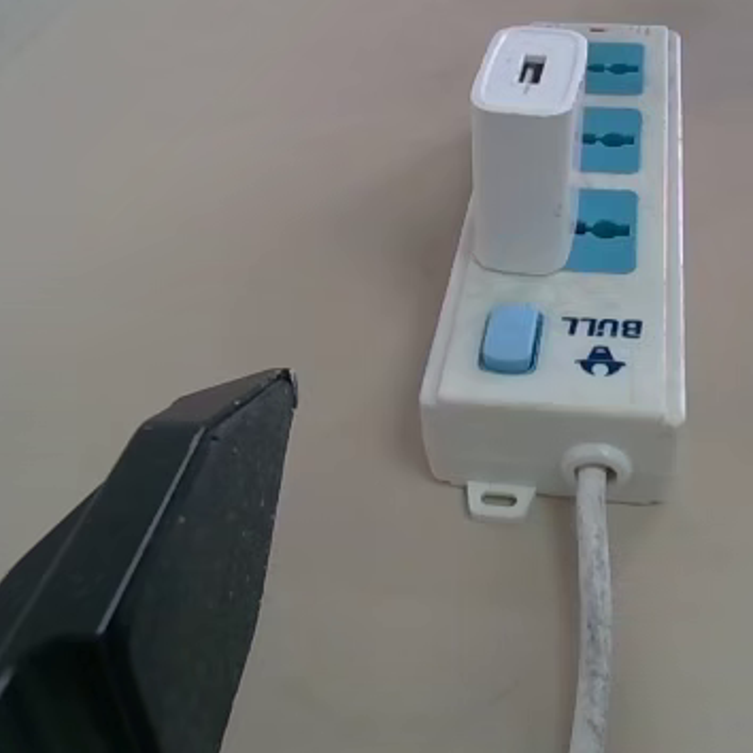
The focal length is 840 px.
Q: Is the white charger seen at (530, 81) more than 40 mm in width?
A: no
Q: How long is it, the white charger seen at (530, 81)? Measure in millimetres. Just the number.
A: 56
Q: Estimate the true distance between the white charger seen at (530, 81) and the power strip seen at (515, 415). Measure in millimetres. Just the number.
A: 70
